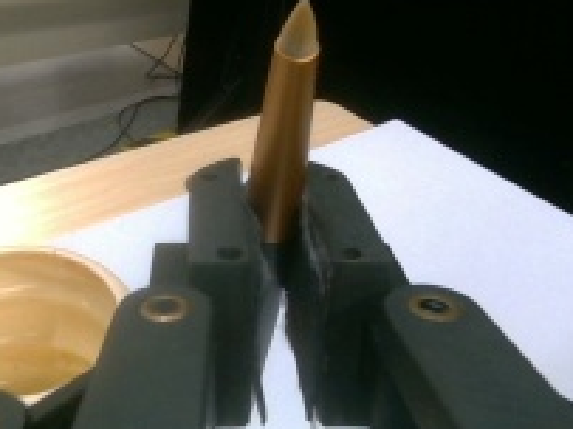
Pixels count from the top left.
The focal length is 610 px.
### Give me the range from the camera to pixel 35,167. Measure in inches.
Roughly 65.0 in.

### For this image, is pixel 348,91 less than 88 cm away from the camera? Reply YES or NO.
NO.

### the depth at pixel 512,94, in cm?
Roughly 114.2 cm.

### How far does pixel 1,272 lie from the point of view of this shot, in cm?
Roughly 25.8 cm.

